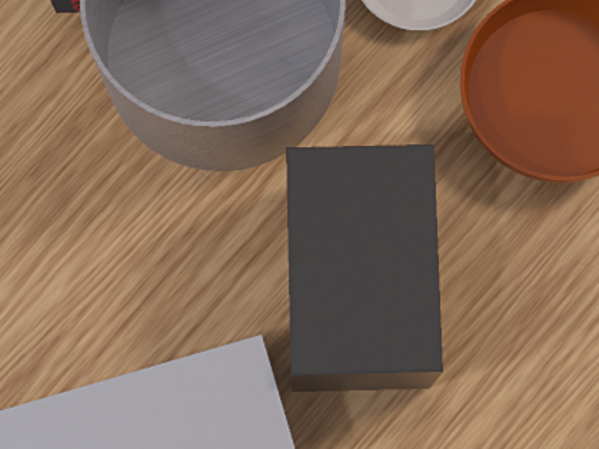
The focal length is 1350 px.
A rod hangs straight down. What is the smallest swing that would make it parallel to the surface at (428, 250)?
89°
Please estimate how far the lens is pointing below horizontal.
76°
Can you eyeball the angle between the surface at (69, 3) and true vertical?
1°
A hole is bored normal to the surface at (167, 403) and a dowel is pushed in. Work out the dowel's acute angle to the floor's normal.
0°
